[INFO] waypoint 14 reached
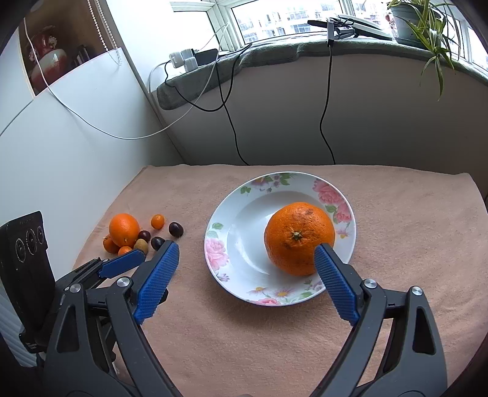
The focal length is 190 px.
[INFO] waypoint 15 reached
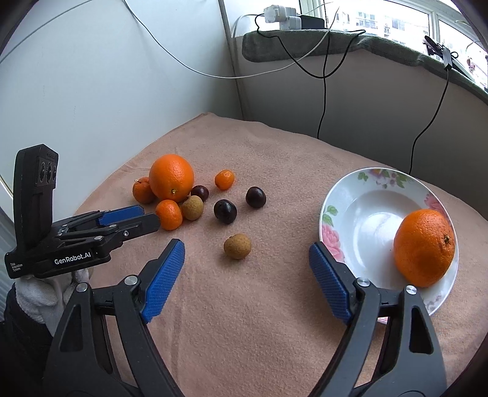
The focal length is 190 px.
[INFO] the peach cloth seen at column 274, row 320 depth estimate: 13.1 cm
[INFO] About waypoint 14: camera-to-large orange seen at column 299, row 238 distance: 16.1 cm
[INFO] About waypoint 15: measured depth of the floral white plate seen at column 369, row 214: 17.9 cm
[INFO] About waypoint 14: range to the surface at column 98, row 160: 37.8 cm
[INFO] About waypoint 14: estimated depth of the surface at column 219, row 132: 49.5 cm
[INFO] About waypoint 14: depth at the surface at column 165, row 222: 32.3 cm
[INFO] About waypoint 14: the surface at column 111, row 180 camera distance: 42.2 cm
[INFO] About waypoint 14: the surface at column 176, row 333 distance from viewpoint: 17.2 cm
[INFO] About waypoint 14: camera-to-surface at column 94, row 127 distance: 34.8 cm
